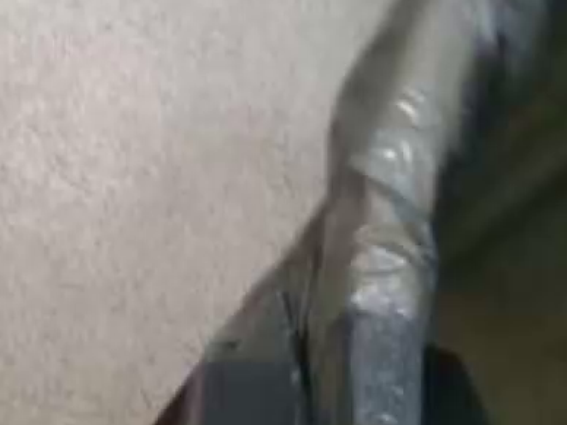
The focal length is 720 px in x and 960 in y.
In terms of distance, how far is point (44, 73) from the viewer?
0.37m

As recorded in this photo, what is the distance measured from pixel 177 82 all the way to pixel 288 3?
0.13m

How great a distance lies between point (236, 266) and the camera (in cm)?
40.1

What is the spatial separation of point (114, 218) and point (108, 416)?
0.08 metres

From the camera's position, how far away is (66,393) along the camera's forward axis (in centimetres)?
30.4

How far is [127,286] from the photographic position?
34.9cm

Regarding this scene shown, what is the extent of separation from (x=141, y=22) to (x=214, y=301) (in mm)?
138

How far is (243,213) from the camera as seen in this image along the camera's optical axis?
1.379ft

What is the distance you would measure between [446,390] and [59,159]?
0.27 meters

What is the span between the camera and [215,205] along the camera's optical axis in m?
0.41

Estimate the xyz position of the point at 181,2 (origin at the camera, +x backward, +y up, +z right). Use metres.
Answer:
(-0.460, 0.097, -0.064)

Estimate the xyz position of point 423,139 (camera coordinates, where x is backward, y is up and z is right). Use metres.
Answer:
(-0.138, 0.010, 0.026)

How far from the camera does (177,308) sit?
363mm

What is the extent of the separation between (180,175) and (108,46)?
68mm

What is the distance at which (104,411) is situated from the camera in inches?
12.33

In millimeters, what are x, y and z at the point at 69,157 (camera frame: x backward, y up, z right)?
(-358, 20, -108)

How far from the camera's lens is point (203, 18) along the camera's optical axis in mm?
466
